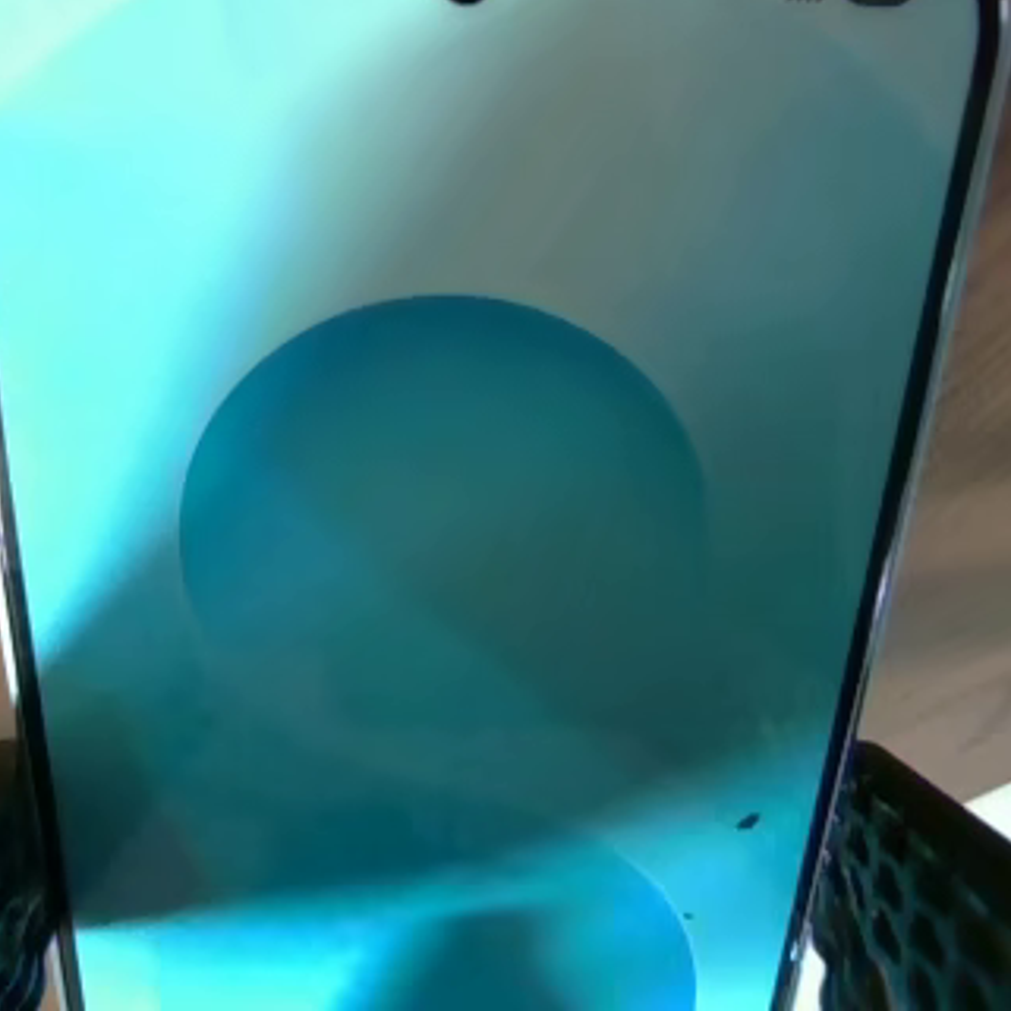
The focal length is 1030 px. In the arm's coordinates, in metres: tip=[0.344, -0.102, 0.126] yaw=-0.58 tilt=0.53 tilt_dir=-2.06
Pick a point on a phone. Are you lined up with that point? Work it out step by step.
Phone: pixel (458, 181)
Where the gripper would land: (409, 808)
Offset right in the picture: about 0.005 m
Offset up in the picture: about 0.051 m
Picture right, in the arm's axes = (cos(yaw), sin(yaw)) = (cos(-0.58), sin(-0.58)) = (0.836, -0.548)
Picture up, in the arm's axes = (-sin(yaw), cos(yaw)) = (0.548, 0.836)
Move = offset right * picture right + offset up * picture up = 0.005 * (0.836, -0.548) + 0.051 * (0.548, 0.836) = (0.032, 0.040) m
New position = tip + move = (0.344, -0.102) + (0.032, 0.040) = (0.376, -0.062) m
Length of the move = sqrt(0.032^2 + 0.040^2) = 0.051 m
Lined up (within 0.02 m)? 0.051 >= 0.02, so no
